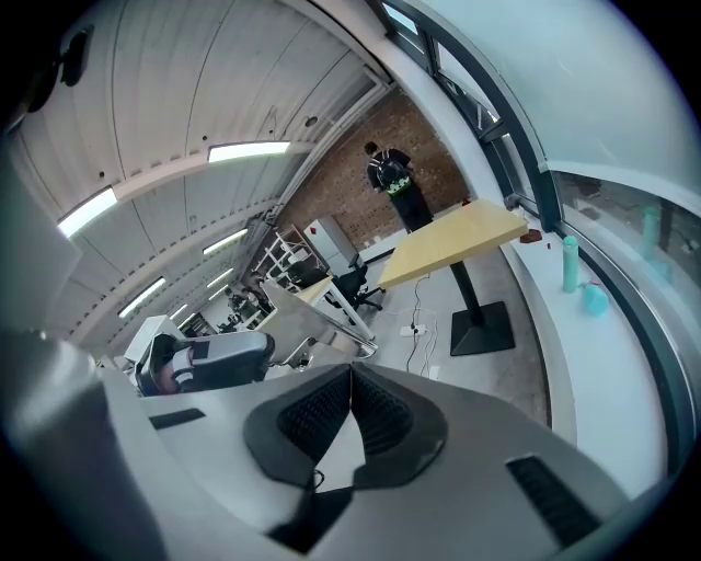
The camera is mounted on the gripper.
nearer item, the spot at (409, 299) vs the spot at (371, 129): spot at (409, 299)
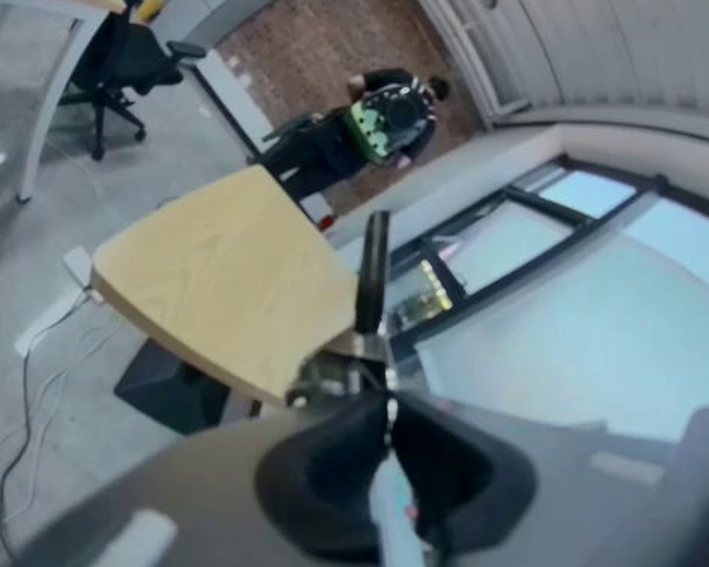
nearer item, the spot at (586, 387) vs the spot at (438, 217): spot at (586, 387)
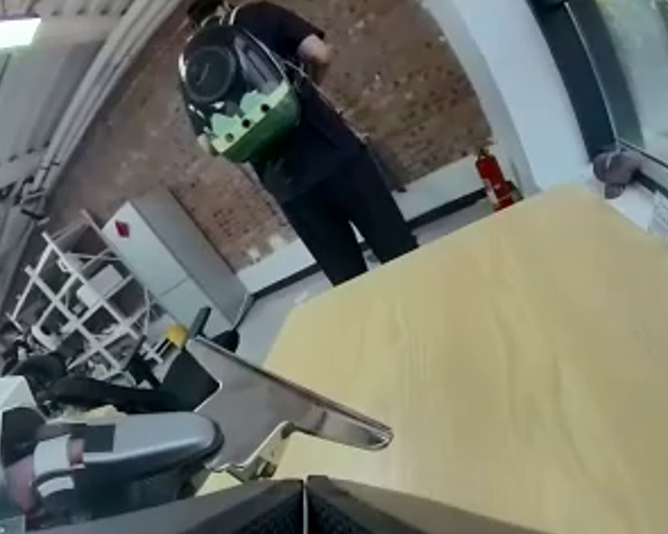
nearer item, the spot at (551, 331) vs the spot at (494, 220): spot at (551, 331)
